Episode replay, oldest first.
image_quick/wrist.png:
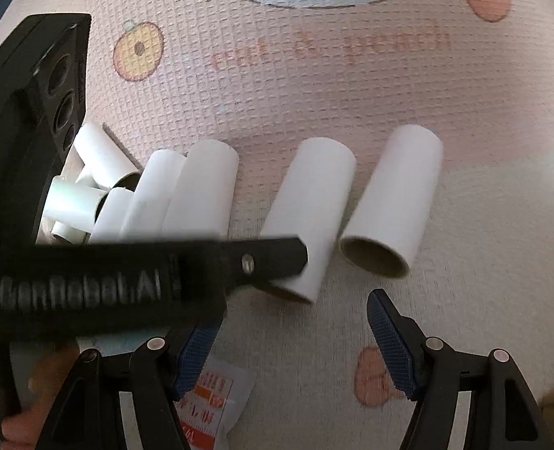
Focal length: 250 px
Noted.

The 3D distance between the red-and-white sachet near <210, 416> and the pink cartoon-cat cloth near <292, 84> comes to 0.231 m.
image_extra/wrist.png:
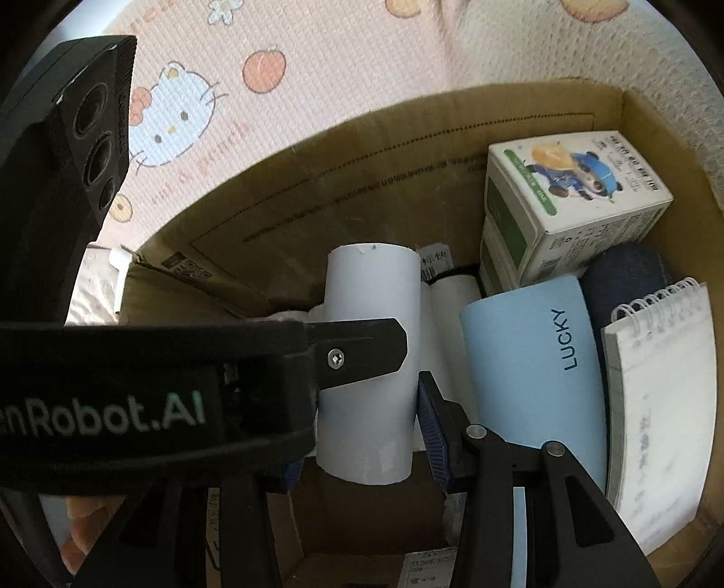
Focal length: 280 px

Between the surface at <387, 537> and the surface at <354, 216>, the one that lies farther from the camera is the surface at <387, 537>.
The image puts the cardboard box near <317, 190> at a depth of 0.112 m.
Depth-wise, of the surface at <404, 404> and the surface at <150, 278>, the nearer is the surface at <404, 404>.
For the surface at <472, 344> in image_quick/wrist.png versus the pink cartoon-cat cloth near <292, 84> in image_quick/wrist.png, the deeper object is the pink cartoon-cat cloth near <292, 84> in image_quick/wrist.png.
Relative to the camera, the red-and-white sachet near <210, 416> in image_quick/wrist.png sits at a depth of 0.105 m.
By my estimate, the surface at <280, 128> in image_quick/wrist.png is 0.193 m from the camera.
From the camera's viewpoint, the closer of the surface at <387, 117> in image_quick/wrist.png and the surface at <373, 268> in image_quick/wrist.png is the surface at <373, 268> in image_quick/wrist.png.
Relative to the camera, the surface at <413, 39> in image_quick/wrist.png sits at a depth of 0.147 m.
